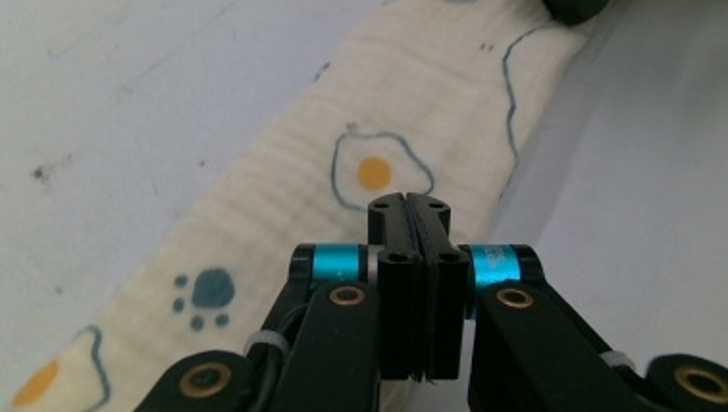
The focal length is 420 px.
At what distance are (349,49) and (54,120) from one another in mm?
108

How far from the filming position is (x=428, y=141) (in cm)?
12.4

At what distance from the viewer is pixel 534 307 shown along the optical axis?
6.9 cm

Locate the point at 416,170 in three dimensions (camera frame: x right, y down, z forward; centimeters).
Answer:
(1.5, -1.0, 11.7)

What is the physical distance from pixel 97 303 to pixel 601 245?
0.153 metres

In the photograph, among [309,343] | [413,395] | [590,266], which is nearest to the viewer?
[309,343]

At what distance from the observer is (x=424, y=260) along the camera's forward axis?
0.081 m

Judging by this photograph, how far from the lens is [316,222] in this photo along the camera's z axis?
0.100 meters

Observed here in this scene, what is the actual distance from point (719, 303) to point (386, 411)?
0.105m

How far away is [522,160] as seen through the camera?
0.146m

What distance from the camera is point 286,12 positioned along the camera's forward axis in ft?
0.593

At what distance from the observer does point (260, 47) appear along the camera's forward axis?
170 mm

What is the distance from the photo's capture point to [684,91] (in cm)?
16.5

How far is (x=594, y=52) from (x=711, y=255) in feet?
0.302

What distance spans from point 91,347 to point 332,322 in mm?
61

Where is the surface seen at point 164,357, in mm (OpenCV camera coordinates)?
(-42, 32, 87)

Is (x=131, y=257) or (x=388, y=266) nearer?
(x=388, y=266)

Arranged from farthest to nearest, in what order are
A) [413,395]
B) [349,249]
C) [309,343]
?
[413,395]
[349,249]
[309,343]

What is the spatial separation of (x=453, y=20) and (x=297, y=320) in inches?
5.15

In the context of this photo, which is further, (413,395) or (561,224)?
(561,224)

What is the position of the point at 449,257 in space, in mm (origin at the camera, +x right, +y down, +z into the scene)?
(16, 10, 79)

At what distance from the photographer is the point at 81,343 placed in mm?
90

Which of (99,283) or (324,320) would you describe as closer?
(324,320)
